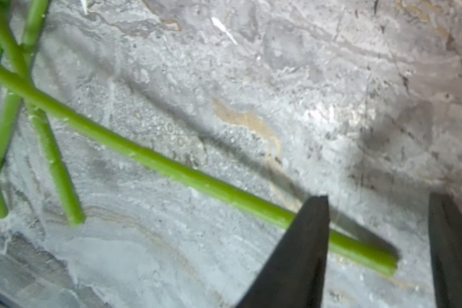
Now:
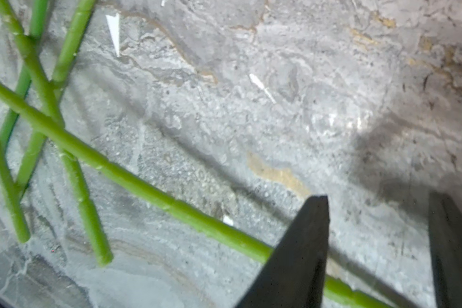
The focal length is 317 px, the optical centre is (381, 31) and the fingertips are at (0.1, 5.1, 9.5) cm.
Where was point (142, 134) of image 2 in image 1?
[111, 93]
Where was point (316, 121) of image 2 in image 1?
[276, 59]
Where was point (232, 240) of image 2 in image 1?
[205, 193]
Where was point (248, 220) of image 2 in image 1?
[216, 169]
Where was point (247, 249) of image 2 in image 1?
[218, 200]
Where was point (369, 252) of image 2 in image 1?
[331, 187]
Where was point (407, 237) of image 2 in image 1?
[366, 168]
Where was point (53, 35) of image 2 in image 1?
[22, 0]
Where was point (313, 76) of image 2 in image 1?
[271, 12]
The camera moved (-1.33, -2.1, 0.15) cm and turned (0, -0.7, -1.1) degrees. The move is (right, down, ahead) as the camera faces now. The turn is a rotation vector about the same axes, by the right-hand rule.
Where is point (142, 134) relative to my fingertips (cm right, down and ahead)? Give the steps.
In image 1: (111, 93)
Lens distortion: small
Corrected for the turn = (111, 93) rotated by (0, 0.7, 1.1) degrees = (116, 87)
Disparity in y = 87 - 134 = -47 px
Pixels from centre = 87 - 31 = 56 px
Depth = (focal length * move down - pixels from centre * move ahead) / disparity = (317 * (-2.1) - 56 * 0.15) / (-47) = (-665.7 - 8.4) / (-47) = -674.1 / (-47) = 14.3 cm
Right of the camera: about -10.8 cm
Down from the camera: about 4.4 cm
From the fingertips = (right, down, depth) - fingertips = (-10.8, 4.4, 14.3) - (0.1, 5.1, 9.5) = (-10.9, -0.7, 4.8) cm
Between the fingers? no
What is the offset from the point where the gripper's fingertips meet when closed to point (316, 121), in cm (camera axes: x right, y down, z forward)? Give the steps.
In image 1: (276, 59)
Lens distortion: small
Corrected for the turn = (276, 59) rotated by (0, 0.7, 1.1) degrees = (280, 57)
Disparity in y = 57 - 121 = -64 px
Pixels from centre = 57 - 31 = 26 px
Depth = (focal length * move down - pixels from centre * move ahead) / disparity = (317 * (-2.1) - 26 * 0.15) / (-64) = (-665.7 - 3.9) / (-64) = -669.6 / (-64) = 10.5 cm
Right of the camera: about -2.2 cm
Down from the camera: about 2.8 cm
From the fingertips = (right, down, depth) - fingertips = (-2.2, 2.8, 10.5) - (0.1, 5.1, 9.5) = (-2.3, -2.3, 1.0) cm
Between the fingers? no
